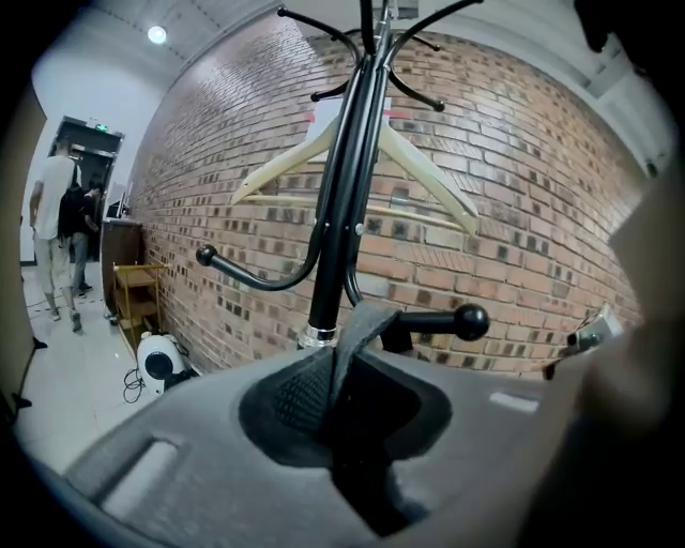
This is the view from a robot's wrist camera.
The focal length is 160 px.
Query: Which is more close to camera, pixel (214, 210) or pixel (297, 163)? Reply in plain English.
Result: Pixel (297, 163) sits closer.
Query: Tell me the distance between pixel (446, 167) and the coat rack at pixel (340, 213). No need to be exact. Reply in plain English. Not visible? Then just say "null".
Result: About 47 cm, straight-line.
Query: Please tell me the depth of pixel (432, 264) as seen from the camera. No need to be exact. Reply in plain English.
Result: Looks like 42 cm.
